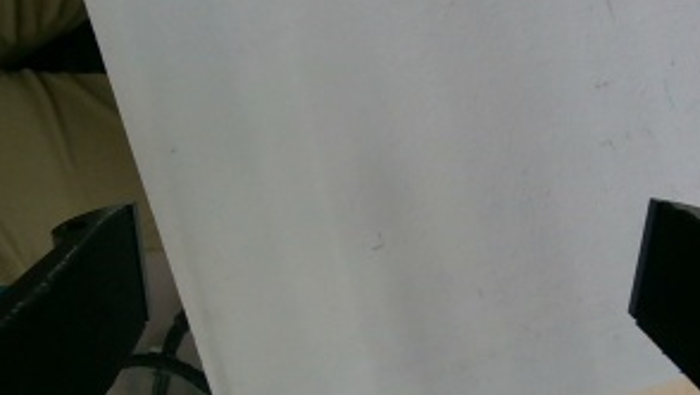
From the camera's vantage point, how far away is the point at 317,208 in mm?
248

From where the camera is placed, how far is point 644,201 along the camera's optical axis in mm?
247

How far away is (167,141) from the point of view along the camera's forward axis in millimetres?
247

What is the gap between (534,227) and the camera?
0.248 metres

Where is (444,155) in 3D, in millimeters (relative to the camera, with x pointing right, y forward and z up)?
(44, 247, 20)

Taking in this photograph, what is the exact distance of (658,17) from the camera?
243 millimetres

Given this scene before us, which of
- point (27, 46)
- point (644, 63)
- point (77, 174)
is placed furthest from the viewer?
point (27, 46)

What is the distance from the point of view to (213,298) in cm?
25.0

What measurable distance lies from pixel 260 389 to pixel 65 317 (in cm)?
19.5

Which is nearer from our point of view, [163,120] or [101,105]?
[163,120]

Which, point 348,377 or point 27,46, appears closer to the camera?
point 348,377

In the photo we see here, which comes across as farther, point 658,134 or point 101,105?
point 101,105

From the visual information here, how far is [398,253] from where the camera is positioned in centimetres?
24.9

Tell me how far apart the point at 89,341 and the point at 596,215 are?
230mm

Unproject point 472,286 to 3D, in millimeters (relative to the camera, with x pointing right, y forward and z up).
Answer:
(58, 249, -42)

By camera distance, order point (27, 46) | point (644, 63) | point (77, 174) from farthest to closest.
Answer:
point (27, 46)
point (77, 174)
point (644, 63)

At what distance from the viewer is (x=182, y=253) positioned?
0.818 feet

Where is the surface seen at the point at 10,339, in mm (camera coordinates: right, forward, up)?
(-41, 61, -17)

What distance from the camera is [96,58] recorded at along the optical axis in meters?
0.458

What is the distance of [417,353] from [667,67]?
178 millimetres

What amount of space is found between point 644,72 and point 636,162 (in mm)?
42

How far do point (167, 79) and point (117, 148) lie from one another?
0.163 metres

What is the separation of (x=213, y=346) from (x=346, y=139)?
120 millimetres
